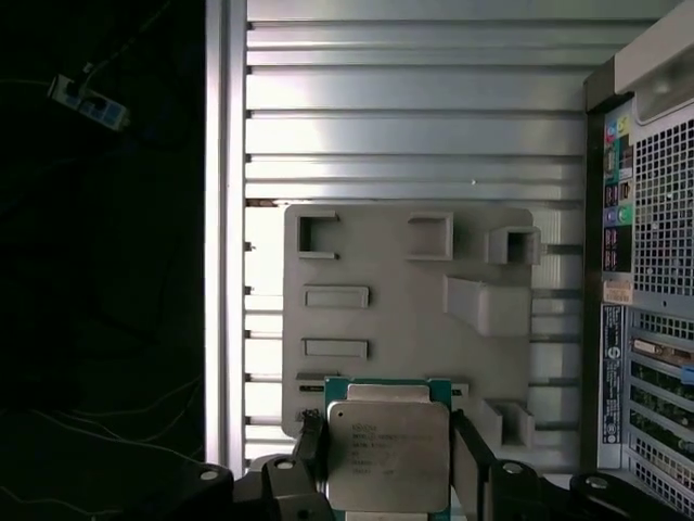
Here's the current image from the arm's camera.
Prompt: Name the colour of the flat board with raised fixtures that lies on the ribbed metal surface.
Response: Grey

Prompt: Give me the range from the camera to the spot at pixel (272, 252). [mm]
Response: Maybe 388 mm.

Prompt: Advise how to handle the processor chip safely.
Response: Hold it by its edges and don't touch the contacts underneath.

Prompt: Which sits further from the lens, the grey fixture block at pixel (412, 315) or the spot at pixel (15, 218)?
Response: The spot at pixel (15, 218) is more distant.

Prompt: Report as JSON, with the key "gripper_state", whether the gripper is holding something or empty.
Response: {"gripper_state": "holding something"}

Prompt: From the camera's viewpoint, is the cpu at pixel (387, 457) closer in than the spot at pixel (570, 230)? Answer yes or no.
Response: yes

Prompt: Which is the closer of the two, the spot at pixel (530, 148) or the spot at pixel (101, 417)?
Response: Closer: the spot at pixel (530, 148)

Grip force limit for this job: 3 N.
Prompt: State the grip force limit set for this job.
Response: 3 N

